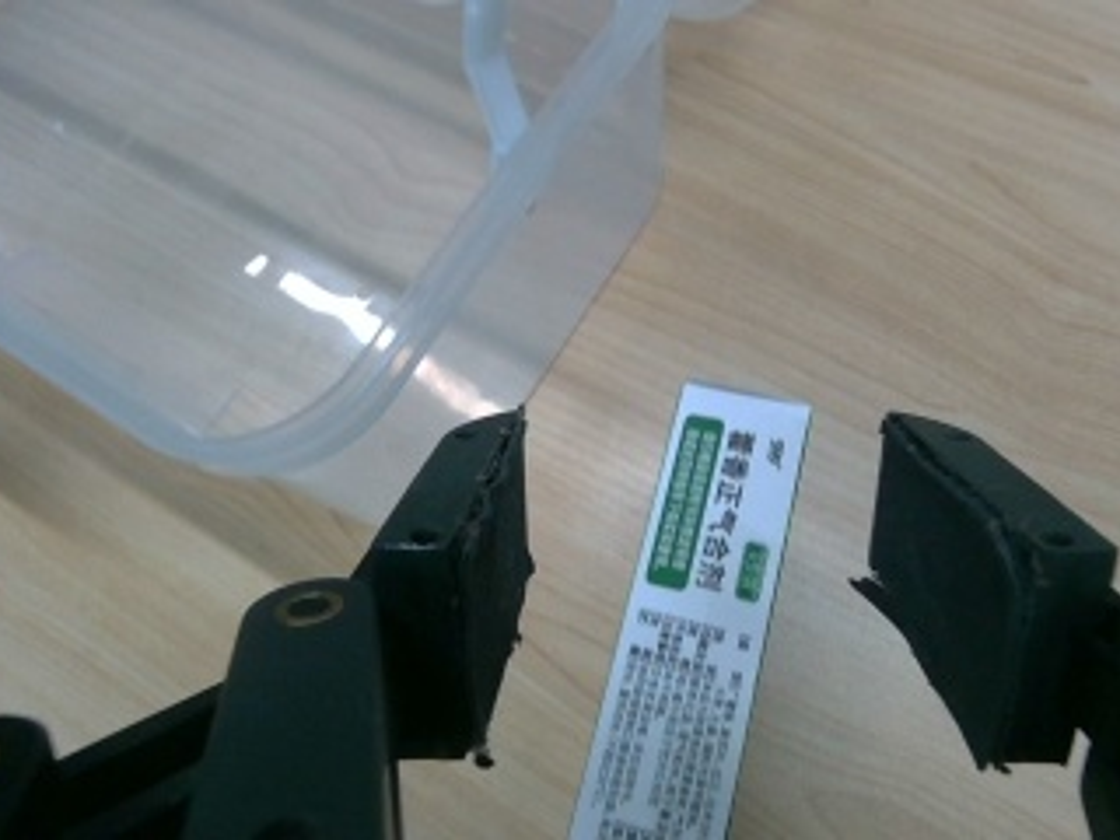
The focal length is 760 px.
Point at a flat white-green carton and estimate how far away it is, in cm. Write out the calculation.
Location: (701, 593)
Endpoints: (628, 609), (765, 637)
Apparent size = sqrt((765 - 628)^2 + (637 - 609)^2) = 140 px
True size: about 2.7 cm
Distance = focal length * true size / apparent size = 760 * 2.7 / 140 = 14.7 cm
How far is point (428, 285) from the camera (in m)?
0.163
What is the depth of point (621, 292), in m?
0.276
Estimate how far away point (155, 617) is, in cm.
24.2
